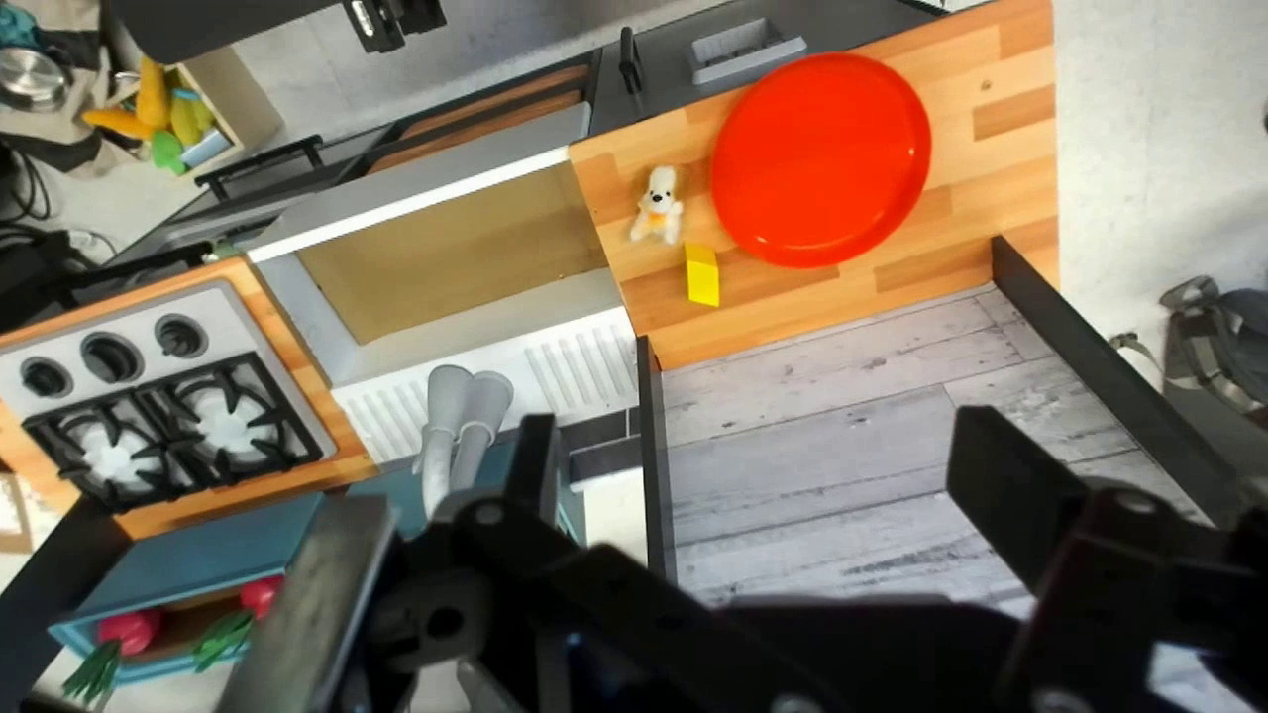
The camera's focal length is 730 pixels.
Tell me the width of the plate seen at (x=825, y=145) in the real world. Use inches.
~7.1 inches.
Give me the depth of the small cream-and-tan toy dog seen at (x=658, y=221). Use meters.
~0.633 meters.
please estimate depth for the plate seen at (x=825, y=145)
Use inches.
~23.6 inches.
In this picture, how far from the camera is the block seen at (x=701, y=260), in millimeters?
~634 millimeters.
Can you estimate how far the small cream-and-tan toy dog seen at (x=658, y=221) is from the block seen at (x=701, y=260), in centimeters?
~5.1 centimeters.
